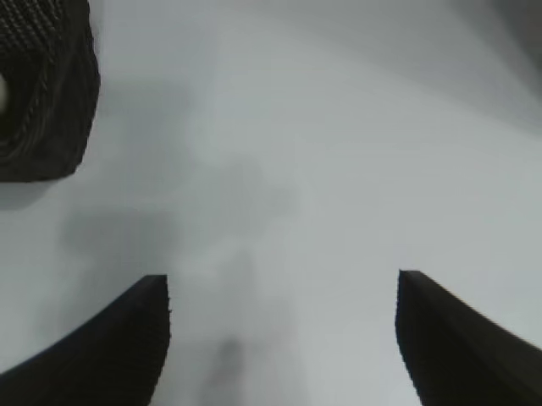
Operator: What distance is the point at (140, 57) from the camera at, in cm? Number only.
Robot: 42.0
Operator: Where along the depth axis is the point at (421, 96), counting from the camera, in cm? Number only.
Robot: 41.7
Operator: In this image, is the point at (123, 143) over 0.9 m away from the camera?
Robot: No
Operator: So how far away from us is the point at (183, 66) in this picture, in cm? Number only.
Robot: 41.8
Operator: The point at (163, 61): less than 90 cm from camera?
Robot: Yes
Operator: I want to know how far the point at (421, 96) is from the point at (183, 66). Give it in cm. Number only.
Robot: 22.7
